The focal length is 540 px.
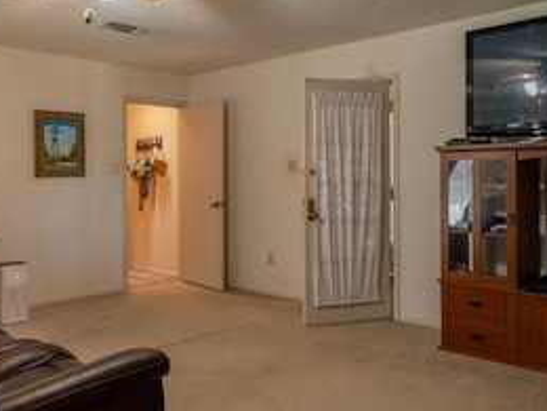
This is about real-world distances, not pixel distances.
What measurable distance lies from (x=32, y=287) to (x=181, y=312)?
1.42 m

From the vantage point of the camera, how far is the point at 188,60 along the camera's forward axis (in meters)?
5.16

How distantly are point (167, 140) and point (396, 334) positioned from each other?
367 cm

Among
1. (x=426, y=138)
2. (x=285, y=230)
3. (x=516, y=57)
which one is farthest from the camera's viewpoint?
(x=285, y=230)

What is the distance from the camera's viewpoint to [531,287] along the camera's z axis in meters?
3.59

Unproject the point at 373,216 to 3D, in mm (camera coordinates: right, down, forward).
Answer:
(784, 72, 4618)

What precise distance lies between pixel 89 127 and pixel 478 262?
3622 mm

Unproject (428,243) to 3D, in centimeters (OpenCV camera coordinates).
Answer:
(117, 28, 447)

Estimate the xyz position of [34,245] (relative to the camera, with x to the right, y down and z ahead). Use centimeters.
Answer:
(-224, 37, 474)

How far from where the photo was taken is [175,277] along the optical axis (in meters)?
6.30

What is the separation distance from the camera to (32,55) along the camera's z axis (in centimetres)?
462

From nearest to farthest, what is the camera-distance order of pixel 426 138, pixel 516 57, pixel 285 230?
pixel 516 57
pixel 426 138
pixel 285 230

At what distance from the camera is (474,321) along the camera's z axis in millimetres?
3780

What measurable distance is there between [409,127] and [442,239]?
41.2 inches

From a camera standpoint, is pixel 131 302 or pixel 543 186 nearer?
pixel 543 186

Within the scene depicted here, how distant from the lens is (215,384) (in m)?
3.12

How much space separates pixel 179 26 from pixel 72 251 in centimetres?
247

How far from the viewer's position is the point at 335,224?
14.9ft

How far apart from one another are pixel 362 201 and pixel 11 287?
3022 mm

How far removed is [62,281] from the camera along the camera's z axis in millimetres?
4966

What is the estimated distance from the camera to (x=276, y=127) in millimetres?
5328

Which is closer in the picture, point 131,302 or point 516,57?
point 516,57

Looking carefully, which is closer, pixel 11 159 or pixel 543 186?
pixel 543 186
